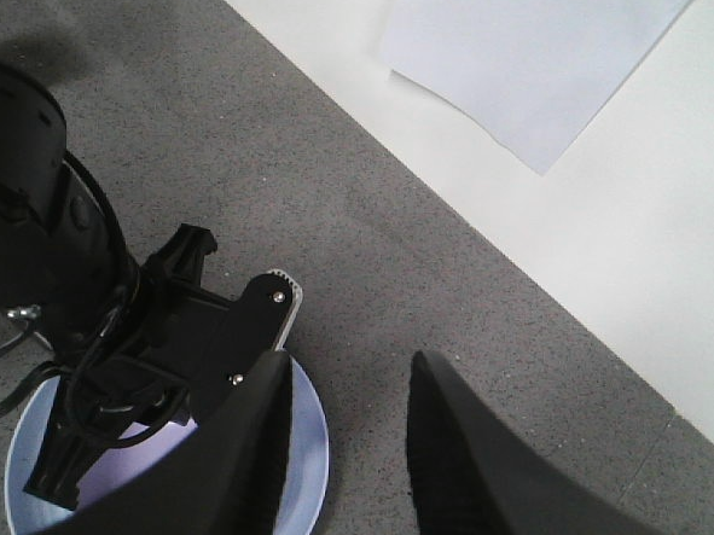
From the viewpoint of this photo, pixel (630, 458) is 56.0 cm away.
From the viewpoint of this photo, pixel (522, 443) is 8.6 cm away.
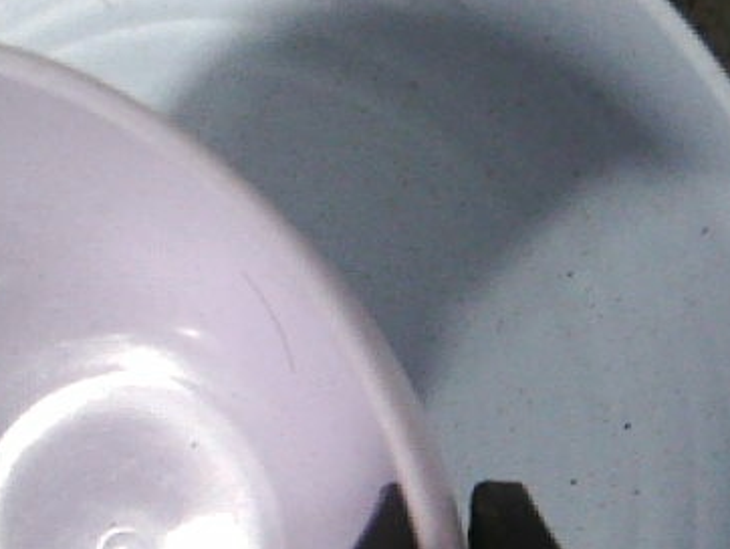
From the viewpoint of this photo, pixel (263, 434) is 15.5 cm away.
From the viewpoint of this photo, pixel (450, 443) is 16.3 cm away.
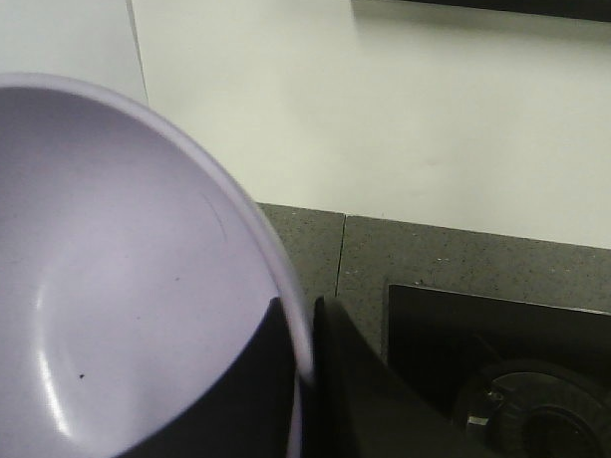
From the viewpoint of this photo, pixel (411, 213) is 63.2 cm away.
From the viewpoint of this photo, pixel (468, 421) is 45.4 cm away.
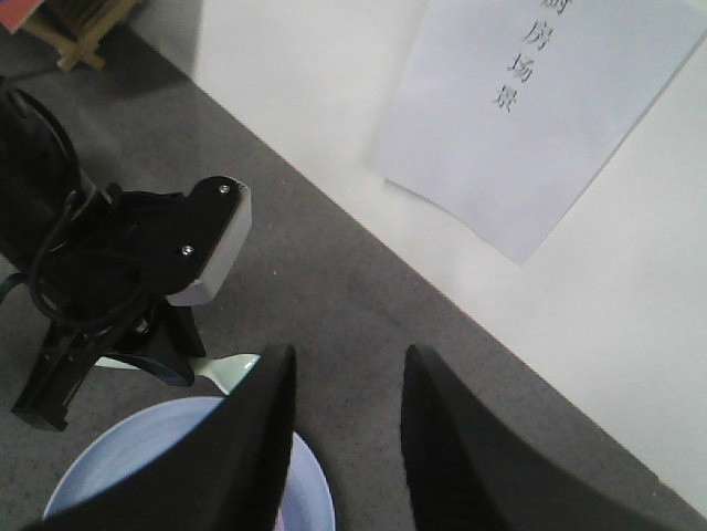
From the viewpoint of this photo, pixel (663, 392) is 54.6 cm away.
From the viewpoint of this photo, pixel (552, 139) is 51.2 cm away.
